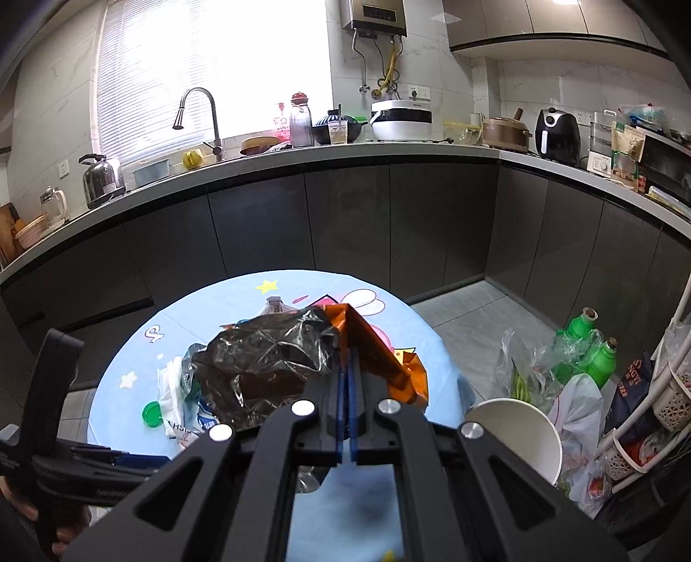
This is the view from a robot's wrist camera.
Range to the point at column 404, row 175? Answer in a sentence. The camera depth at the point at column 404, row 175 is 99.9 cm.
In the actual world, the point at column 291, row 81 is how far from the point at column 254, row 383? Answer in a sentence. A string stretched from the point at column 291, row 81 to the point at column 254, row 383 would measure 154.8 cm.
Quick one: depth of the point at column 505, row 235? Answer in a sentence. The point at column 505, row 235 has a depth from the camera of 126.4 cm.
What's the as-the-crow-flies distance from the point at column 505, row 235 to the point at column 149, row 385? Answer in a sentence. The direct distance between the point at column 505, row 235 and the point at column 149, row 385 works out to 157.9 cm.
